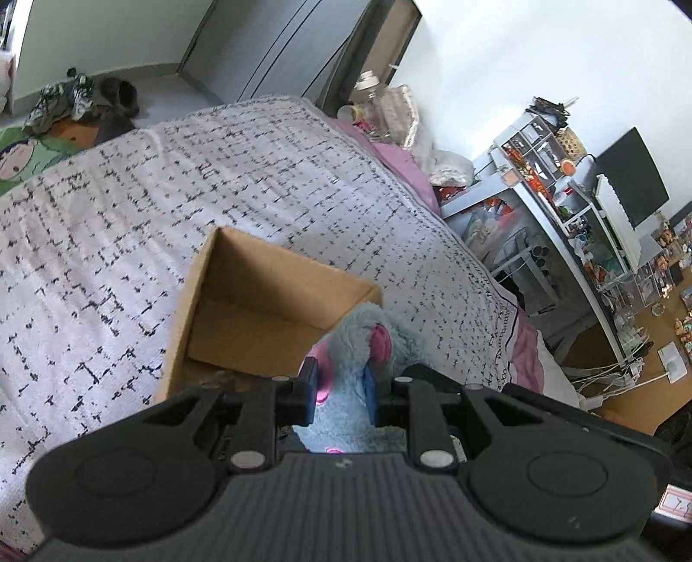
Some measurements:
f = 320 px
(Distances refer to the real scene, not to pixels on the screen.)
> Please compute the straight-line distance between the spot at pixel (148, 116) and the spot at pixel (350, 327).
132.5 centimeters
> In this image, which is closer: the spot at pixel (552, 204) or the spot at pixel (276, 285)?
the spot at pixel (276, 285)
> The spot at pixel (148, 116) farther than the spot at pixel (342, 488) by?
91.6 centimeters
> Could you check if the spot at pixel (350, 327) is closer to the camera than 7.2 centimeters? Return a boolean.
false
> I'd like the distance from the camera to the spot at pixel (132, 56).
88.6 centimeters
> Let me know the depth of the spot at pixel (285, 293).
28.9 centimeters
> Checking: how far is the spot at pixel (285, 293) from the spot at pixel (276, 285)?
1.3 centimeters
